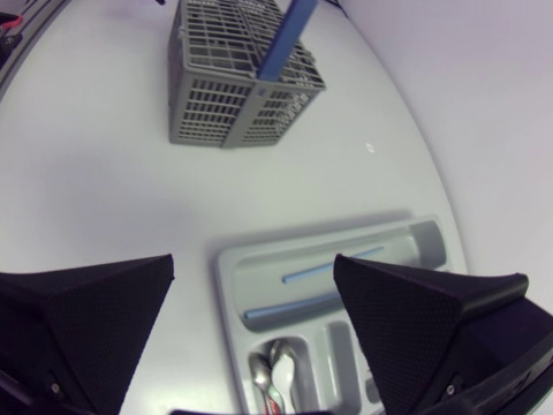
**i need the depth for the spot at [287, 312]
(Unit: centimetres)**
26.3 centimetres.

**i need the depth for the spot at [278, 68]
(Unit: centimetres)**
20.9 centimetres.

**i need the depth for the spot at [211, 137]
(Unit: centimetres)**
28.9 centimetres.

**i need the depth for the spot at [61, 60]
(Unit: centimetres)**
24.4 centimetres.

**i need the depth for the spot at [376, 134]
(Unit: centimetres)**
48.7 centimetres.

